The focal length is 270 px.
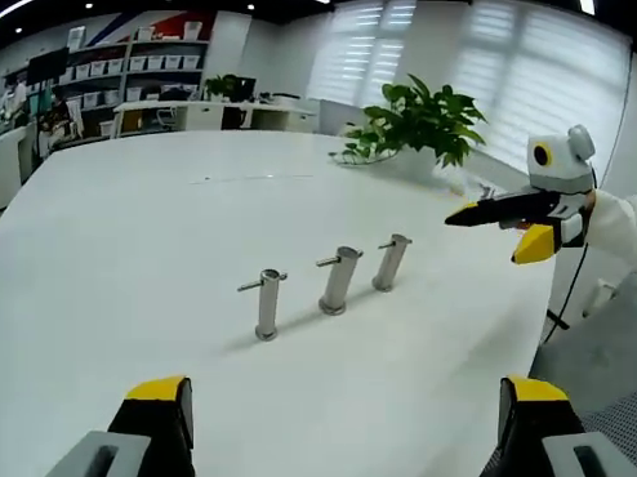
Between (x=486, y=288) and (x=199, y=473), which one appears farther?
(x=486, y=288)

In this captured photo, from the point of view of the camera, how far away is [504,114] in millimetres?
1806

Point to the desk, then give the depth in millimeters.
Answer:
(106, 245), 265 millimeters

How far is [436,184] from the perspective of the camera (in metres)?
0.92

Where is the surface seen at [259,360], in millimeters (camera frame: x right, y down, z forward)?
(-47, 93, 193)

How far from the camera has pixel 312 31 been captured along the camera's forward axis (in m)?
3.63

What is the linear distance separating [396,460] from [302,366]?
102mm

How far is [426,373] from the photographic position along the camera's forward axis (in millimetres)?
206

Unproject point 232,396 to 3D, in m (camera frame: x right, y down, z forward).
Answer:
(-0.062, 0.108, 0.160)

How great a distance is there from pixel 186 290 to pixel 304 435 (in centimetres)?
17.1

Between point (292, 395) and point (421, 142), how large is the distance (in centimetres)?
78.7

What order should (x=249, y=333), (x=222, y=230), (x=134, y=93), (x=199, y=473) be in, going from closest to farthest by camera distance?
(x=199, y=473)
(x=249, y=333)
(x=222, y=230)
(x=134, y=93)

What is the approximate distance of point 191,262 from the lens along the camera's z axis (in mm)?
277

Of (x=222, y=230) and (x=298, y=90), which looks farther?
(x=298, y=90)

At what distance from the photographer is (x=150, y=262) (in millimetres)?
261

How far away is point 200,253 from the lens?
295mm

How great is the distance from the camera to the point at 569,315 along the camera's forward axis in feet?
4.86

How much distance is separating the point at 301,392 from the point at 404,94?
2.924 ft
